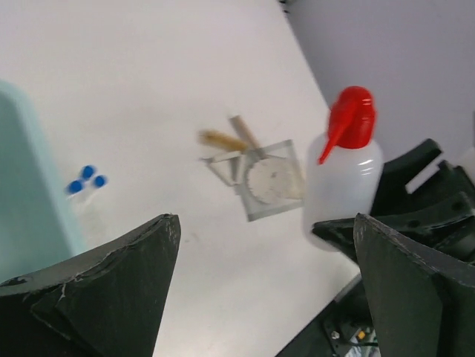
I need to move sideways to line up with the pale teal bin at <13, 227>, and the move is 11.5 inches to the left.
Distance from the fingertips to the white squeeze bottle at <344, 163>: 4.3 inches.
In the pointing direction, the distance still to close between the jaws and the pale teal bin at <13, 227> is 4.4 inches.
